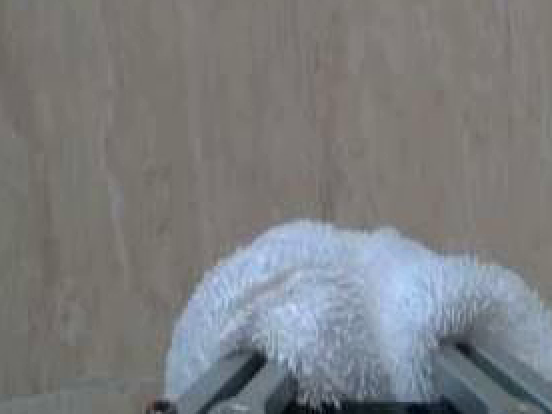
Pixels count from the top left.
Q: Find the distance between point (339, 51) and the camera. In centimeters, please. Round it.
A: around 32 cm
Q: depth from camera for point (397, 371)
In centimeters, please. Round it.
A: around 15 cm
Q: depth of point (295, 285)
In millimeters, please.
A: around 154 mm
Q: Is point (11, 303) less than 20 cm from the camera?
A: no
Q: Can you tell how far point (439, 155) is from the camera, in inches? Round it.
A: around 13 in
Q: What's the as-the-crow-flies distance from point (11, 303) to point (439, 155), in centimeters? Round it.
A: around 22 cm
